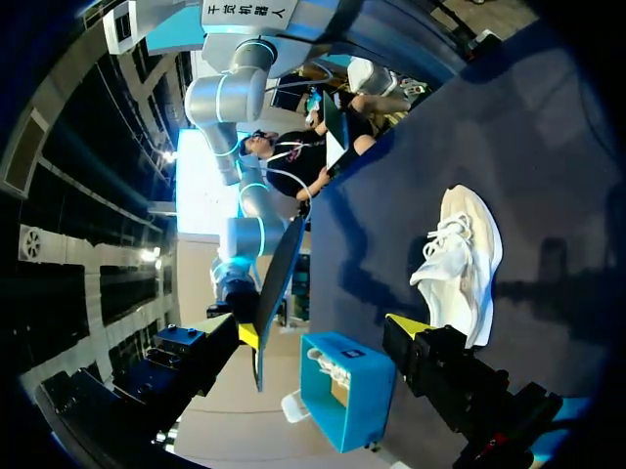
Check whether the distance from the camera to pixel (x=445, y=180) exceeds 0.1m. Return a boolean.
True

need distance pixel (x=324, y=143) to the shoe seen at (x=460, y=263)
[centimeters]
Around 145.5cm

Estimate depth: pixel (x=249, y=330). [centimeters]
Around 25.6cm

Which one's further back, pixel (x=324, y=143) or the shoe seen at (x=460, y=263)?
Pixel (x=324, y=143)

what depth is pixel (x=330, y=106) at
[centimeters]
Around 106.0cm

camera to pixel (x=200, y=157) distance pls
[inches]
Around 60.6in

